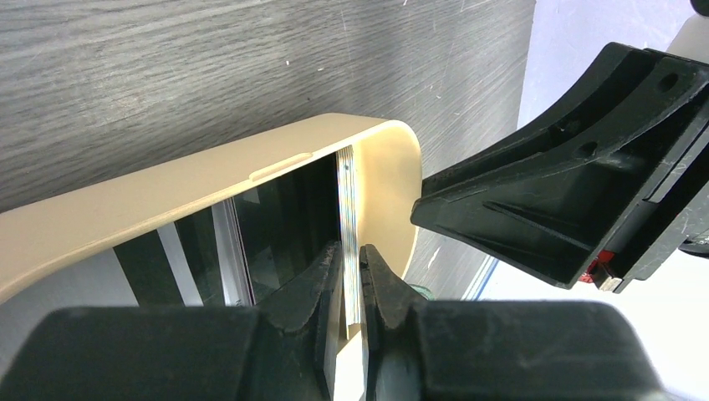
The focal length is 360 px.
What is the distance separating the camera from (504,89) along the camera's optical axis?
1.423 feet

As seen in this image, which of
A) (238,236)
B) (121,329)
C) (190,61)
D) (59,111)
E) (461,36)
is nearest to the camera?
(121,329)

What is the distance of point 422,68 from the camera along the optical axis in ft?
0.83

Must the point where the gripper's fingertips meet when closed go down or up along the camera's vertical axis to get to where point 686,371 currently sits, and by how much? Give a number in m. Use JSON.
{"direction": "down", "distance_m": 0.270}

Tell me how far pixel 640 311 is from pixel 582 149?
0.65 metres

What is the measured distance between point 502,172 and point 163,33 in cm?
14.1

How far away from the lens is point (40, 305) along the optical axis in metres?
0.10

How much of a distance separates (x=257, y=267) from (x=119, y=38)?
105 mm

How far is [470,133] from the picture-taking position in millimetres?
369

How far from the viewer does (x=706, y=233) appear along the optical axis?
0.488 feet

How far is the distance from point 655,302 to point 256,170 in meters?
0.73

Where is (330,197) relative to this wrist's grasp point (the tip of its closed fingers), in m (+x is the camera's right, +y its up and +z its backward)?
(-0.010, 0.021, -0.044)

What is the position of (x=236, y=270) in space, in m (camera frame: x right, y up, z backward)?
(-0.052, -0.030, -0.158)

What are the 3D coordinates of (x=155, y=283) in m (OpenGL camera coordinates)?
(-0.071, -0.029, -0.128)

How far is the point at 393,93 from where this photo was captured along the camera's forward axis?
230 mm

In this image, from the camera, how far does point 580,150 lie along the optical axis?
14.3 centimetres

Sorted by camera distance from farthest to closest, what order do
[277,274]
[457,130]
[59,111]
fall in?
[457,130], [277,274], [59,111]

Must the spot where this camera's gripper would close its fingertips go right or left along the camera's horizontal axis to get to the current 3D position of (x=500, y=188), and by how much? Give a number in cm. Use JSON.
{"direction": "right", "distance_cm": 6.8}

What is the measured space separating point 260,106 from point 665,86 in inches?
6.05

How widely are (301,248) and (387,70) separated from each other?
118 millimetres

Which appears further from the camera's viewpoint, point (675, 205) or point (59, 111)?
point (675, 205)

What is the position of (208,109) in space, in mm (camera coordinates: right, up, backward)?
(-53, 34, -130)

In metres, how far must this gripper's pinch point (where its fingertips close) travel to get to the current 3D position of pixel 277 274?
0.05

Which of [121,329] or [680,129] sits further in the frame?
[680,129]

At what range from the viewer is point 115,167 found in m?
0.11

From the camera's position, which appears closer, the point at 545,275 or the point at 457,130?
the point at 545,275

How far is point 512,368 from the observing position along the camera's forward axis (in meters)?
0.03
